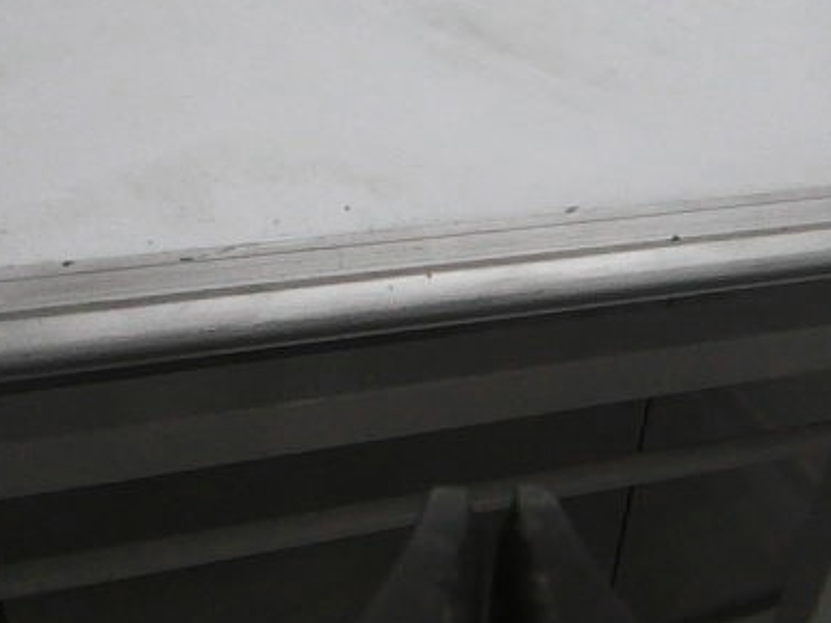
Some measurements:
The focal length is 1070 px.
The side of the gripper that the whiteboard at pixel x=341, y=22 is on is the left.
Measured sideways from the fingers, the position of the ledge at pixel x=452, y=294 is 0.3 inches left.
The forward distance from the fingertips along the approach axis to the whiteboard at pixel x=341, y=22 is 5.3 inches.
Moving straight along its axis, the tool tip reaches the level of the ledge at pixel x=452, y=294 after 4.4 inches.
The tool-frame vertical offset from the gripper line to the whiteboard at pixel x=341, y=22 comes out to 1.5 inches up.
